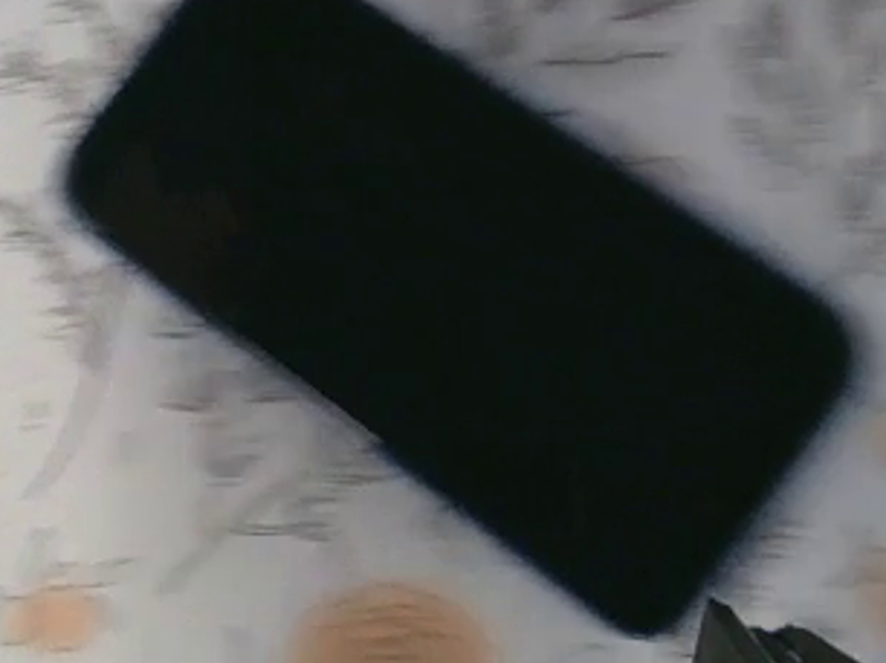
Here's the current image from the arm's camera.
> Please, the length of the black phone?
145 millimetres
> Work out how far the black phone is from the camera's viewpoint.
228 millimetres
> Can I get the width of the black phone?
67 millimetres
